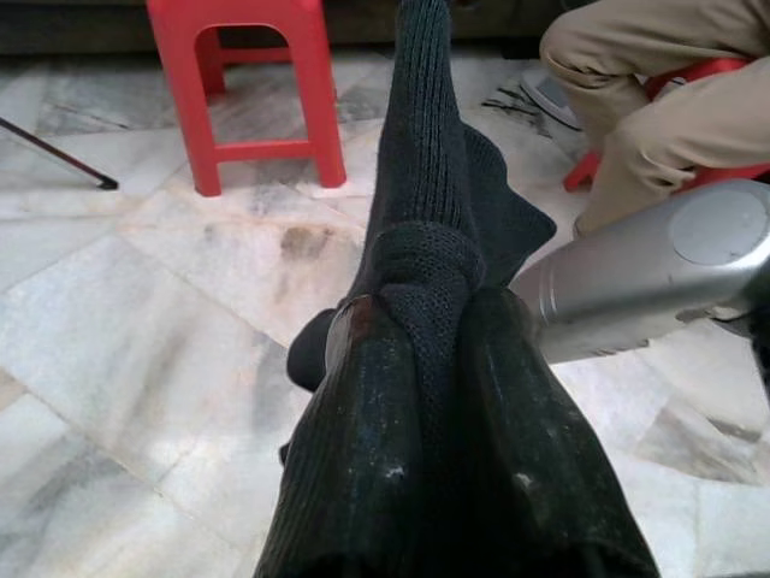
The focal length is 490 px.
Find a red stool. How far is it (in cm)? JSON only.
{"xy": [185, 24], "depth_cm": 80.5}
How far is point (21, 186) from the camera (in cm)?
105.6
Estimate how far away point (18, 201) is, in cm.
103.8
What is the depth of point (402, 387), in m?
0.064
